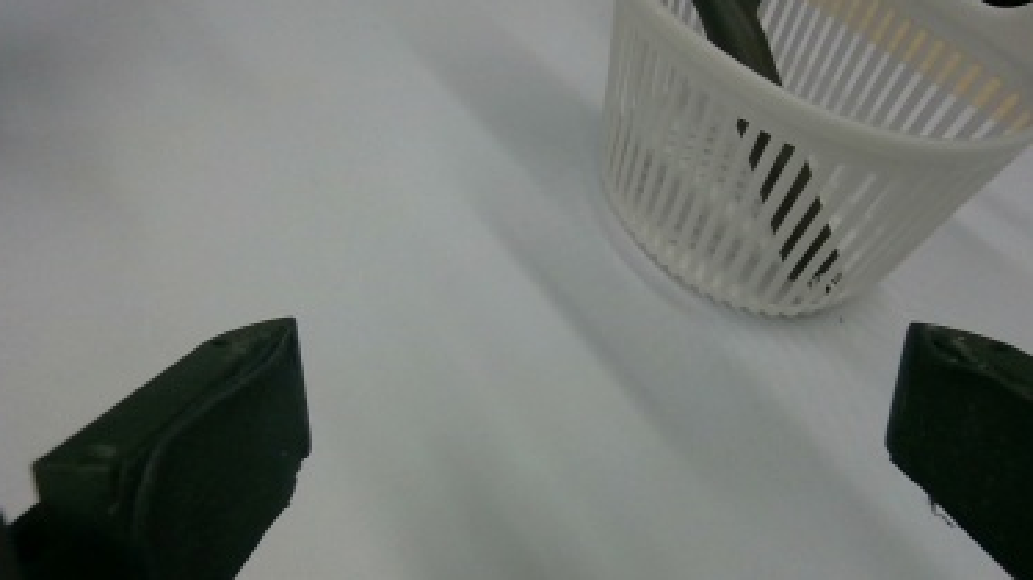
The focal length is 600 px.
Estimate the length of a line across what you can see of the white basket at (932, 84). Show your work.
Actual size ≈ 12.9 cm
Edge pixels: (606, 143), (1028, 143)
Size in pixels = 1028 − 606 = 422 px
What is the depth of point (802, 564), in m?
0.179
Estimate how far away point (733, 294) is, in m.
0.217
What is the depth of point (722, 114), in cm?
16.8
